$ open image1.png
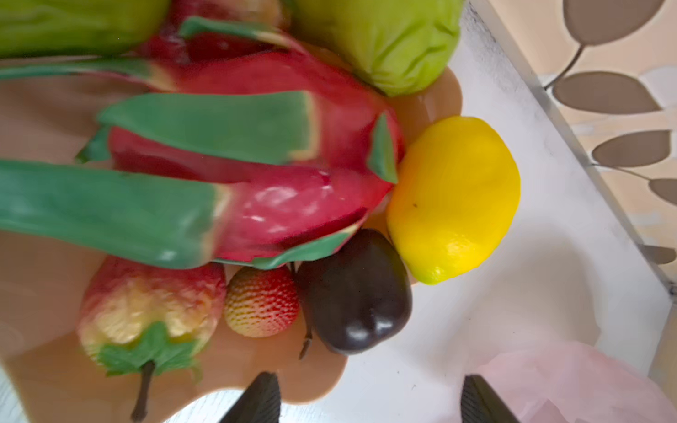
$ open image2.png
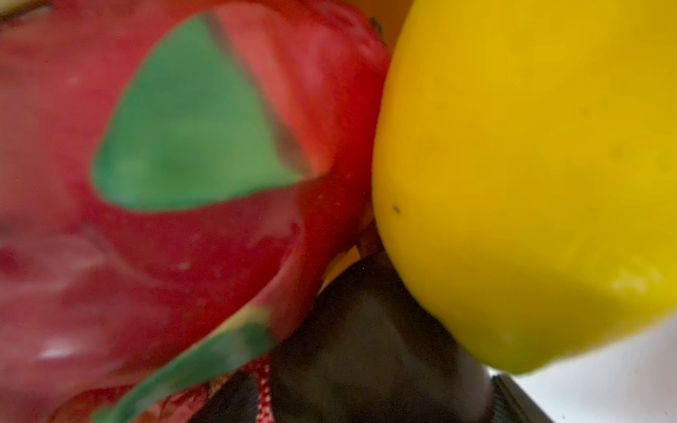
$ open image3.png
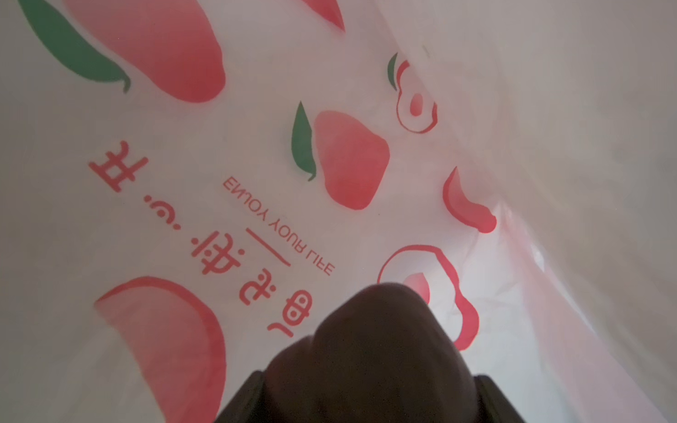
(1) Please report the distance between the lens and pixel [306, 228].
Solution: Approximately 0.17 meters
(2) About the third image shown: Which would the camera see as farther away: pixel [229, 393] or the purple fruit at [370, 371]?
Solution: Pixel [229, 393]
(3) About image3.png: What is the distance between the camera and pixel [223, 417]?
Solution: Approximately 0.08 meters
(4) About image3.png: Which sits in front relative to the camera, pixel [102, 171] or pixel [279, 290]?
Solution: Pixel [102, 171]
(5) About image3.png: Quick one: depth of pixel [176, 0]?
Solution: Approximately 0.15 meters
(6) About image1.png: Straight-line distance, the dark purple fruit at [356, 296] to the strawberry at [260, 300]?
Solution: Approximately 0.05 meters
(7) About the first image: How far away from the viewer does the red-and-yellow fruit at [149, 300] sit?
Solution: Approximately 0.12 meters
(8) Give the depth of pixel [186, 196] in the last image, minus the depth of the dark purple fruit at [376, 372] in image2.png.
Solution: 0.08 meters
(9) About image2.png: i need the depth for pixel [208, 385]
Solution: Approximately 0.11 meters
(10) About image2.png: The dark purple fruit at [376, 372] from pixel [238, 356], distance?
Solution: Approximately 0.03 meters
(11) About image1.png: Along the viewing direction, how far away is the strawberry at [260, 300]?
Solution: Approximately 0.16 meters
